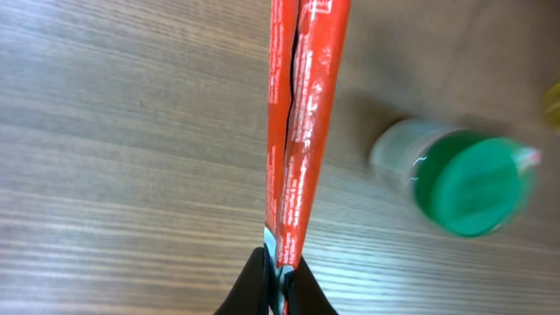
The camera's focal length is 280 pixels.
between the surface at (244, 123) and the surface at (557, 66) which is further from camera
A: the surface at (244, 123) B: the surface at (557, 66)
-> B
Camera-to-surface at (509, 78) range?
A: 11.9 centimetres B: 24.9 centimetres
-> B
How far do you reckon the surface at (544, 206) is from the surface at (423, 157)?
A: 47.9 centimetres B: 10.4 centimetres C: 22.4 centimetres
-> C
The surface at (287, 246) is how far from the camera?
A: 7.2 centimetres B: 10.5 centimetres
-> A
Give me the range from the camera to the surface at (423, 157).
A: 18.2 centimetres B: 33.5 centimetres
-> A
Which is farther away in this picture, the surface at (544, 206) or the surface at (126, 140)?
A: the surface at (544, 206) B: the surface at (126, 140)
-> A
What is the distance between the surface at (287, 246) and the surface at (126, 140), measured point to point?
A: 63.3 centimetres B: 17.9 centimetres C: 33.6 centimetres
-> B
